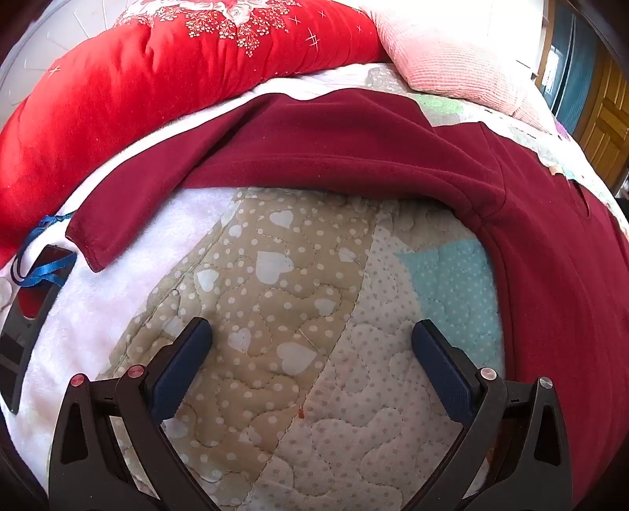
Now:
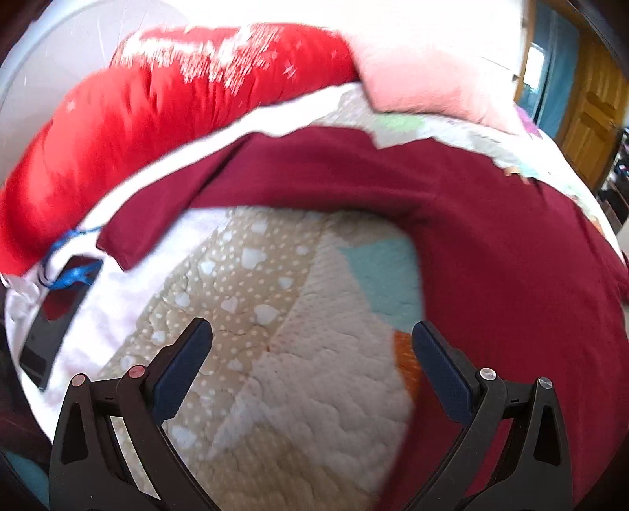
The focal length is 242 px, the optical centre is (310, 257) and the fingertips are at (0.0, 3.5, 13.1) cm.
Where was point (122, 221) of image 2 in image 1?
[97, 203]
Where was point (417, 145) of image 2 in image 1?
[465, 128]
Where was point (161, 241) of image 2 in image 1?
[145, 231]
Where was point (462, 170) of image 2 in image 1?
[514, 163]
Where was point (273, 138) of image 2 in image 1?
[299, 102]
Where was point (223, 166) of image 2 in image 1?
[232, 134]
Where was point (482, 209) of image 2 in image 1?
[546, 214]
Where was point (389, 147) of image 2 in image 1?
[436, 128]
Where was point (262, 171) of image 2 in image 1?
[285, 141]
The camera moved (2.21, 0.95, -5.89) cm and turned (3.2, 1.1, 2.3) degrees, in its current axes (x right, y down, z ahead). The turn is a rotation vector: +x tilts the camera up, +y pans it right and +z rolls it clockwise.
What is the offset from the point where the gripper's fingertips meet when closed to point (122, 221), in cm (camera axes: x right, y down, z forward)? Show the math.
Same point in image 1: (97, 203)
Lens distortion: too large to triangulate
Estimated depth: about 19.2 cm
Right of the camera: about -19.4 cm
Down from the camera: about -3.8 cm
Offset = (right, down, depth) - fingertips = (-19.4, -3.8, 19.2) - (0.0, 3.5, 13.1) = (-19.4, -7.3, 6.1) cm
Would closing now pinch that exact spot? no
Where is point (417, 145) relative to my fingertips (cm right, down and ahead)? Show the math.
Same point in image 1: (465, 128)
Lens distortion: too large to triangulate
Estimated depth: about 26.2 cm
Right of the camera: about 13.5 cm
Down from the camera: about -14.2 cm
Offset = (right, down, depth) - fingertips = (13.5, -14.2, 26.2) - (0.0, 3.5, 13.1) = (13.5, -17.7, 13.1) cm
Would closing now pinch that exact spot? no
